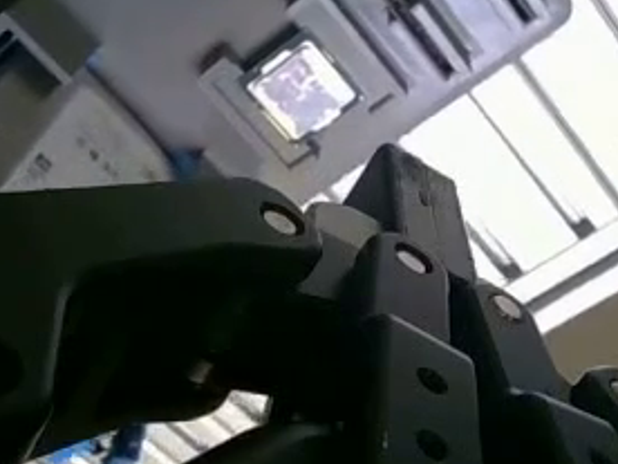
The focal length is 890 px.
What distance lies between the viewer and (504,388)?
103 mm

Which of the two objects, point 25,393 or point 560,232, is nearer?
point 25,393

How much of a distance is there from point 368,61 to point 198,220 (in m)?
0.256

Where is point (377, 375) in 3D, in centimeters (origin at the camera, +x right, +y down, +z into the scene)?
(0.7, 1.4, 8.8)

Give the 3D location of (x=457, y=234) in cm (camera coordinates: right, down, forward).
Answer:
(2.4, 0.0, 14.0)

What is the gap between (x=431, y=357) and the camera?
3.71 inches

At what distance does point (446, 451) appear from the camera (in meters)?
0.082

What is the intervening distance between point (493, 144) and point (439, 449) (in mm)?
311

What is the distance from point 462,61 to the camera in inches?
13.31

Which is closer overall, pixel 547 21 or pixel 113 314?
pixel 113 314

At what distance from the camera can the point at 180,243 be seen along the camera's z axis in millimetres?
98

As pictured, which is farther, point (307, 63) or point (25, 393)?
point (307, 63)

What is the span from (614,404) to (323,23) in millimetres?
257

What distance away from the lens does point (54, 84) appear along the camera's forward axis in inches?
13.43

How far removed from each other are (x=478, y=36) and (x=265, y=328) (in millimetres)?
262

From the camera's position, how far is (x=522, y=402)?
0.323ft

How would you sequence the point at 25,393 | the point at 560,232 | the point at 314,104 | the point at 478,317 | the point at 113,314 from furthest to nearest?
the point at 560,232
the point at 314,104
the point at 478,317
the point at 113,314
the point at 25,393

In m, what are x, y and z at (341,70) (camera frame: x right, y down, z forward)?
(0.013, -0.064, 0.349)

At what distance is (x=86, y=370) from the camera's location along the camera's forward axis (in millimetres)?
97

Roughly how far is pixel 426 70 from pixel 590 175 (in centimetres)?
9.3

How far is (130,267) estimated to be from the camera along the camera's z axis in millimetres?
92

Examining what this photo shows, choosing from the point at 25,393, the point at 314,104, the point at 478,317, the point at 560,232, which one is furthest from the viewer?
the point at 560,232
